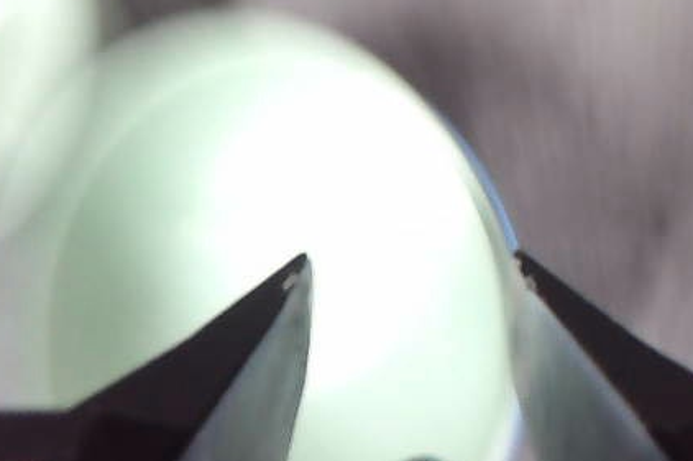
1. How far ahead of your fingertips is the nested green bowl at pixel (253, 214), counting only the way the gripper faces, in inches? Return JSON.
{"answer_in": 3.5}
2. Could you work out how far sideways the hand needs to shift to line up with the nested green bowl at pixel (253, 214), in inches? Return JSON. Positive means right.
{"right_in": -1.9}
